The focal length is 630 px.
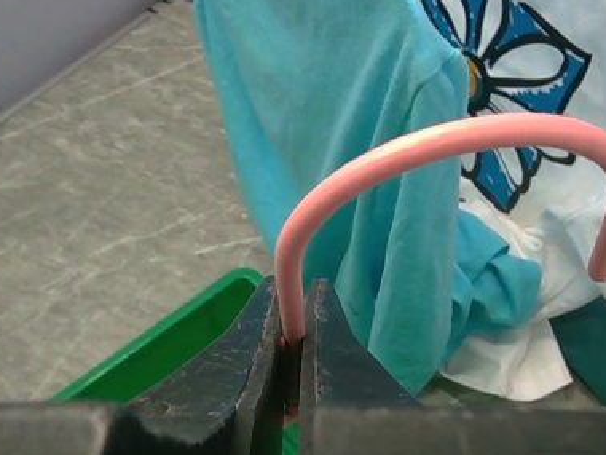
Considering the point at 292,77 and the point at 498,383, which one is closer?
the point at 292,77

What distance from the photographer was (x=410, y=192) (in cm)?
26.6

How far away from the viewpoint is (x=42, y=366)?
0.56m

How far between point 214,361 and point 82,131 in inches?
27.70

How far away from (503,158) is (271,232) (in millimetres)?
214

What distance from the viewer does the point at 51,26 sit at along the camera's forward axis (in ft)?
2.66

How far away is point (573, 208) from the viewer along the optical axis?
0.45 meters

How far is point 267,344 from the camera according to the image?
0.329ft

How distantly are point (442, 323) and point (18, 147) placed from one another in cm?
57.2

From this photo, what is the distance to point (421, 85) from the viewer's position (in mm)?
231

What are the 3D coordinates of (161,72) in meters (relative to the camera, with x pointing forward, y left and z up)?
(0.805, 0.181, 0.199)

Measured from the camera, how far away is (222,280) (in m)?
0.54

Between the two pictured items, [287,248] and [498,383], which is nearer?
[287,248]

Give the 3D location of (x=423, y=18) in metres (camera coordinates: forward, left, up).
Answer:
(0.224, -0.044, 0.076)

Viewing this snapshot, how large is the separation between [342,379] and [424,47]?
16.7 cm

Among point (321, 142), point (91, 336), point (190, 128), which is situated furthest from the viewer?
point (190, 128)

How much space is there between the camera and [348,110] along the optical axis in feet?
0.97

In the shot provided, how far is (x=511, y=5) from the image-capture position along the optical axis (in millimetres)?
463

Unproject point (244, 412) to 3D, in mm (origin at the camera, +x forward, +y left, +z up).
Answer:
(72, 7, -21)

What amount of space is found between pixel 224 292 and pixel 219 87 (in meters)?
0.17

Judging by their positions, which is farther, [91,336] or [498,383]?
[91,336]

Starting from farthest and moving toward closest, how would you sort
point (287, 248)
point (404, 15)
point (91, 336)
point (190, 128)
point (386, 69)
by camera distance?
point (190, 128), point (91, 336), point (386, 69), point (404, 15), point (287, 248)

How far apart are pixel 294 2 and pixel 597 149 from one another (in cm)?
26.4
